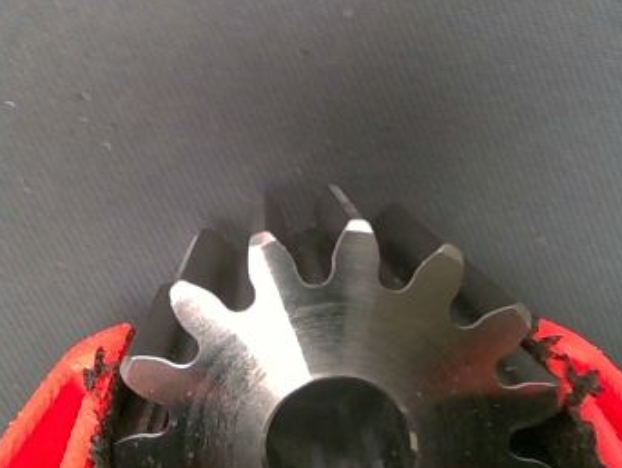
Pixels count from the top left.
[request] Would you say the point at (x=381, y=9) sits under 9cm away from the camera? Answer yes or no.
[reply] No
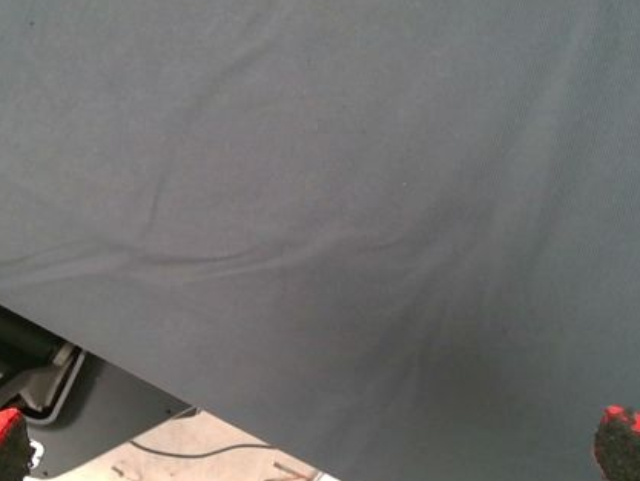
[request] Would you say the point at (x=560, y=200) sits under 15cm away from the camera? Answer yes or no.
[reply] No
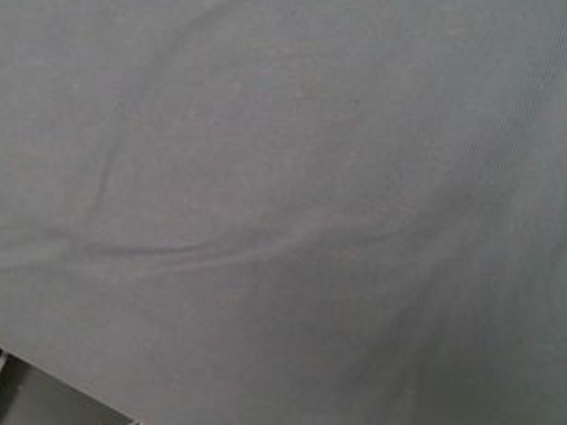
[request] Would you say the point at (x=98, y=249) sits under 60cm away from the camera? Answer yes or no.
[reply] Yes
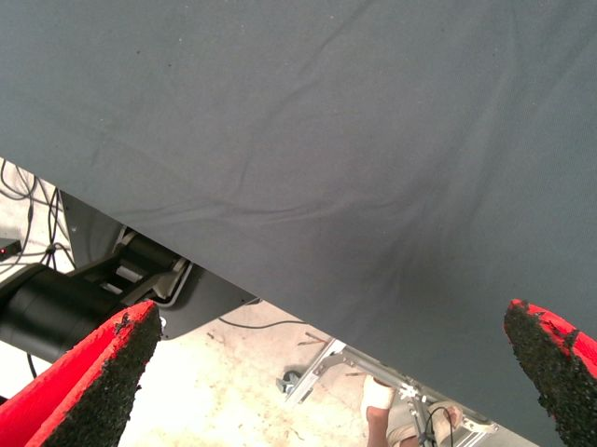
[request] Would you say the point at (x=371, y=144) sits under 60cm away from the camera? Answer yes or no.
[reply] Yes
